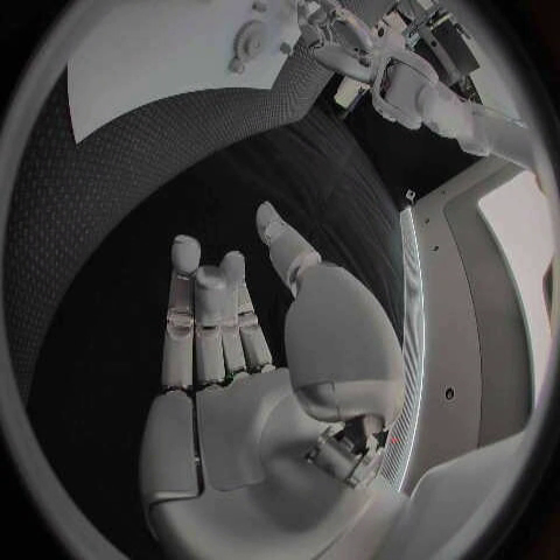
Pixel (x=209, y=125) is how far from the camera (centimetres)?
22.9

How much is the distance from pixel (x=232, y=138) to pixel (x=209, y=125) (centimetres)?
11.2

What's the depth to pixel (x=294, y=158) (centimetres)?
106.6

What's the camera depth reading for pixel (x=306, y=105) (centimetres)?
49.8

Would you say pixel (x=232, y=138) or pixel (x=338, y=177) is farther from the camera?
pixel (x=338, y=177)

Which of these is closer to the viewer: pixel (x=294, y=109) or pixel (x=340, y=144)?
pixel (x=294, y=109)

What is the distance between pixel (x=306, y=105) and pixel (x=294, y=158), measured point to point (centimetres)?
59.1

